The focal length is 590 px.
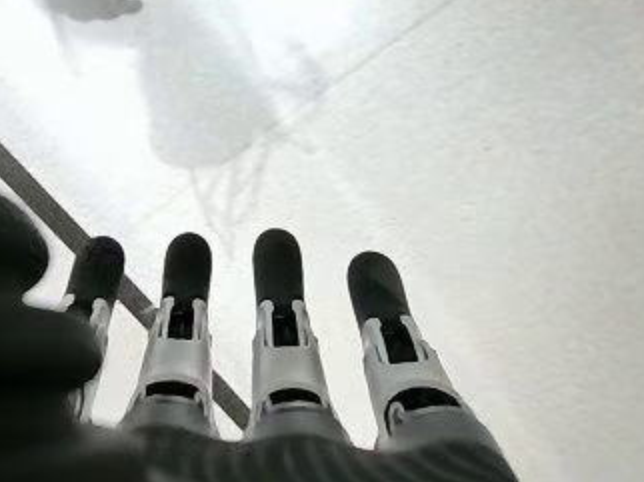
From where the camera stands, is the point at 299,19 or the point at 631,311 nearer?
the point at 299,19

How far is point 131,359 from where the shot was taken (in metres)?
0.612

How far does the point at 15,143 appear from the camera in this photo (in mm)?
491

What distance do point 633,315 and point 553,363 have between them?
0.091m

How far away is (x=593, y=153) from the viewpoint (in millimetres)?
594

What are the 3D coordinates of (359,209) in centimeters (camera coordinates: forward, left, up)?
(58.4, -3.4, 3.1)

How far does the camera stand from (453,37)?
20.48 inches

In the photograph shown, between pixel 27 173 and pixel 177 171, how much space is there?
0.455 ft

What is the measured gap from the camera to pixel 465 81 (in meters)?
0.542

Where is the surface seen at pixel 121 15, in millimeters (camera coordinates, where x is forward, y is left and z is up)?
(464, 167, 190)

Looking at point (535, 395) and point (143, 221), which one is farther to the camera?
point (535, 395)

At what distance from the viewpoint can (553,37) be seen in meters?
0.534

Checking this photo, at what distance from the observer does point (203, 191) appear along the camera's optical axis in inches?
21.57

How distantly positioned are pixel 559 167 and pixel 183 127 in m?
0.347

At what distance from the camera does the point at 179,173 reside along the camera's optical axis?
53.6cm

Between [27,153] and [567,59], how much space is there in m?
0.480

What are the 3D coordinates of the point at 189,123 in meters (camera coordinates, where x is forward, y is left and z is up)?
(0.516, 0.118, 0.106)

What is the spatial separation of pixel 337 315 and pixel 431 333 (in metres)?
0.099

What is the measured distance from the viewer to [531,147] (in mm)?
582
